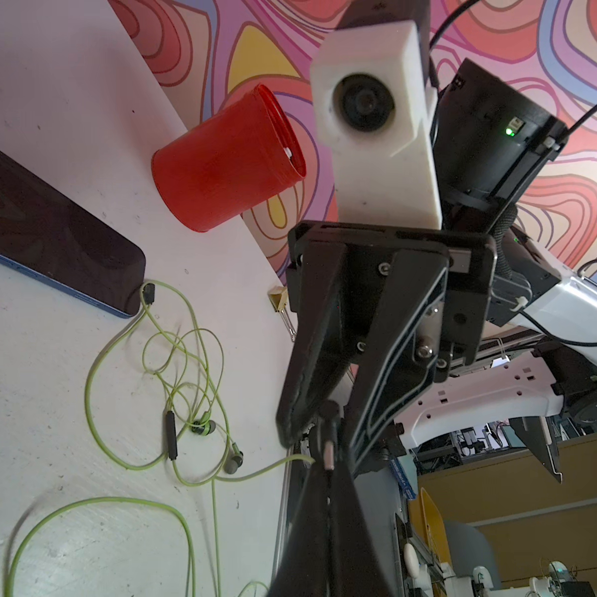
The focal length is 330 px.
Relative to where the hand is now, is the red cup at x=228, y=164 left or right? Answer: Pretty sure it's left.
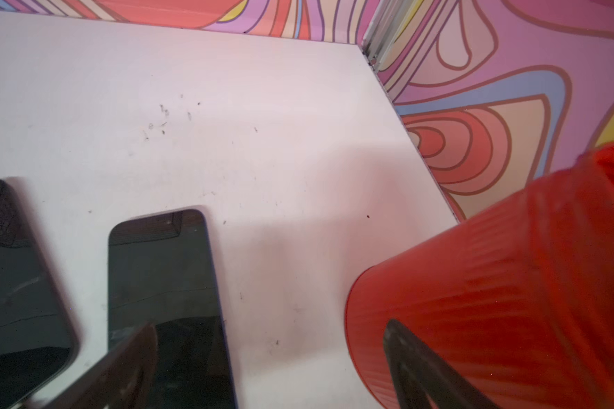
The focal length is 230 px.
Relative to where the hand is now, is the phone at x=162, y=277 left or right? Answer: Pretty sure it's left.
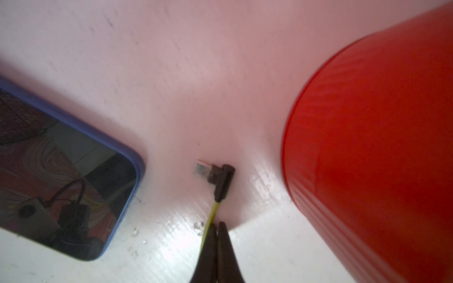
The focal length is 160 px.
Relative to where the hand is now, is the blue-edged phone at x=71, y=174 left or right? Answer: Pretty sure it's left.
